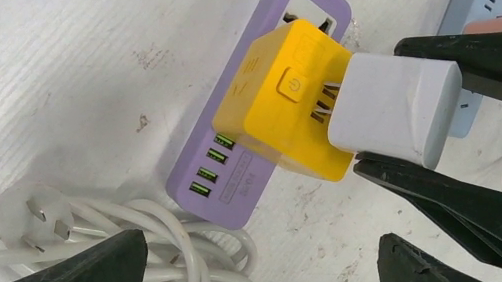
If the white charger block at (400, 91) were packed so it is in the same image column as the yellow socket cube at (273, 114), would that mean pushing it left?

yes

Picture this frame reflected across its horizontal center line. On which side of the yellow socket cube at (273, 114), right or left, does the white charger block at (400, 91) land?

right

